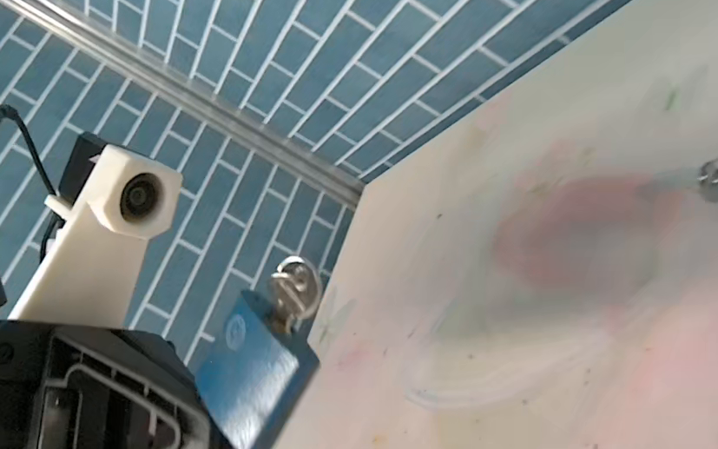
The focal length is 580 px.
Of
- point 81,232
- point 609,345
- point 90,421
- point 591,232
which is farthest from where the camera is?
point 591,232

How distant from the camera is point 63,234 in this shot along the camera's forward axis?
0.728 ft

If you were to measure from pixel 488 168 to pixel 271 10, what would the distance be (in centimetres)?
29.0

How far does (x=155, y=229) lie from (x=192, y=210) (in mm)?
597

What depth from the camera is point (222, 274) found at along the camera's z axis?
815 millimetres

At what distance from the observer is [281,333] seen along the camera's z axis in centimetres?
17.4

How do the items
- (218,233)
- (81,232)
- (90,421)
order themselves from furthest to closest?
(218,233) > (81,232) > (90,421)

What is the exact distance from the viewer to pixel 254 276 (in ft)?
2.736

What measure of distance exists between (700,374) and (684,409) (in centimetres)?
1.6

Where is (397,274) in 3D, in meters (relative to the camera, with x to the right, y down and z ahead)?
(0.036, 0.047, 0.621)

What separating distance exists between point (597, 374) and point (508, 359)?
3.06 inches

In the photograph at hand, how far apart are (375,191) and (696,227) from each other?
524 mm

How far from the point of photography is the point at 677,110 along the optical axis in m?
0.363

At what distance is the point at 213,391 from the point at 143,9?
65.9cm

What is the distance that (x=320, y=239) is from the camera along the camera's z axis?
88.8cm

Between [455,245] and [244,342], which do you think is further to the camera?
[455,245]

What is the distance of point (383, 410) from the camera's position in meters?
0.517

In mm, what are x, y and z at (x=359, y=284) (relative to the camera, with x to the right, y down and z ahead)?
(-3, 65, 704)

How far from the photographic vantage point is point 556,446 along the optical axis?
0.330m

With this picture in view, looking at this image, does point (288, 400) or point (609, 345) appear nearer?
point (288, 400)

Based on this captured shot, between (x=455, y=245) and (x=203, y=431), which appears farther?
(x=455, y=245)

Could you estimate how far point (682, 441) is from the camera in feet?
0.884

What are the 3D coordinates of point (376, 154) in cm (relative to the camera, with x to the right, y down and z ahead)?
(2.1, -9.3, 82.6)
